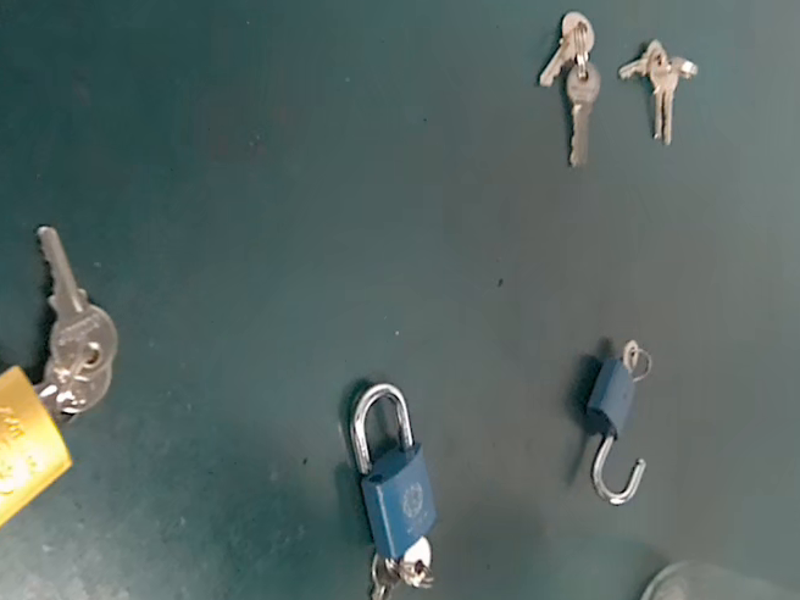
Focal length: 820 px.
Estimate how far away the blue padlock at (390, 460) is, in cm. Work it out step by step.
True size: about 6.4 cm
Edge pixels: (373, 386), (419, 584)
Size in the image = sqrt((419 - 373)^2 + (584 - 386)^2) = 203 px
Depth = focal length * true size / size in the image = 820 * 6.4 / 203 = 25.9 cm
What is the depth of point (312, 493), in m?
0.241
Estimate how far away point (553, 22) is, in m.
0.331
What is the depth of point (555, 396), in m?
0.335
